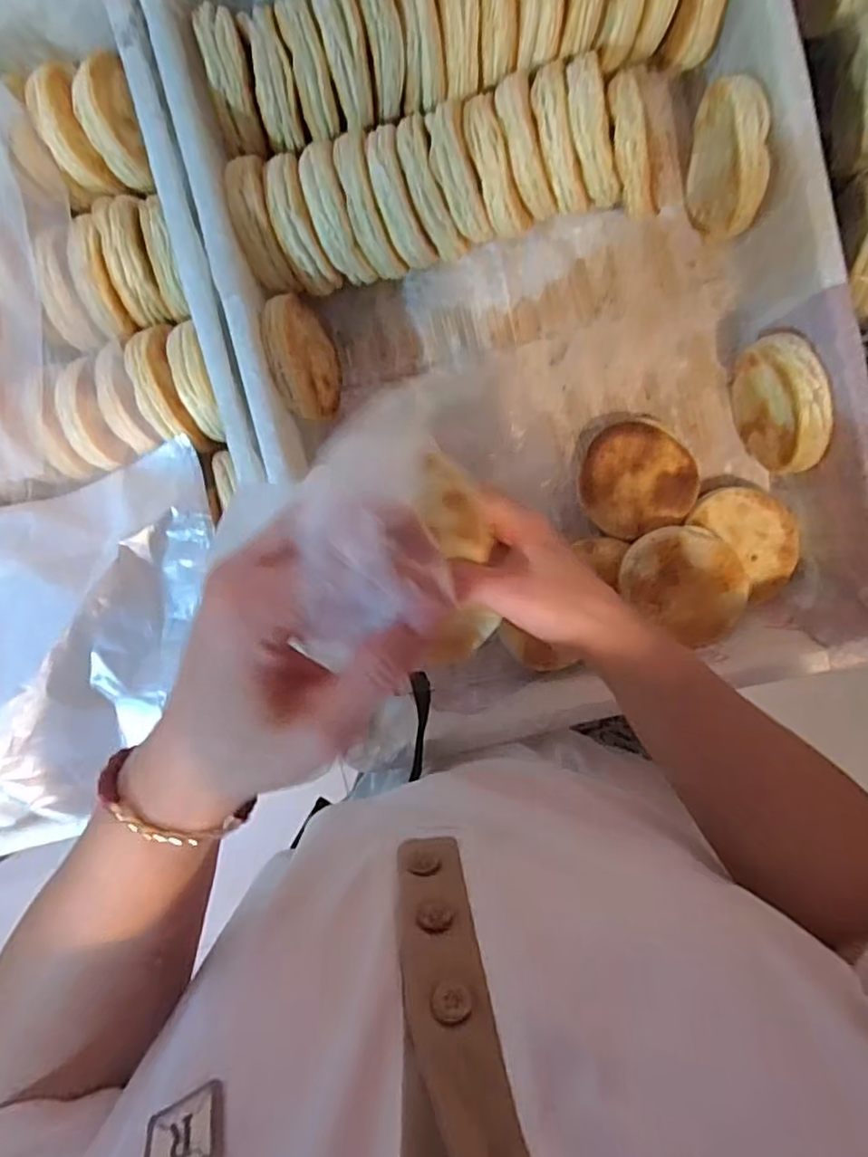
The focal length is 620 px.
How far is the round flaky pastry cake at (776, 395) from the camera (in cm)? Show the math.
Edge pixels: (781, 331), (781, 476)
Actual size: about 11.0 cm
Size in pixels = 476 - 331 = 145 px
Depth = focal length * actual size / size in pixels = 620 * 11.0 / 145 = 47.0 cm
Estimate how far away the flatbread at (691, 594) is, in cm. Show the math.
Edge pixels: (631, 544), (738, 622)
Actual size: about 10.5 cm
Size in pixels = sqrt((738 - 631)^2 + (622 - 544)^2) = 132 px
Depth = focal length * actual size / size in pixels = 620 * 10.5 / 132 = 49.3 cm
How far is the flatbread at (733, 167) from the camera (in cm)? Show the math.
Edge pixels: (741, 73), (718, 241)
Actual size: about 12.4 cm
Size in pixels = sqrt((741 - 718)^2 + (241 - 73)^2) = 170 px
Depth = focal length * actual size / size in pixels = 620 * 12.4 / 170 = 45.2 cm
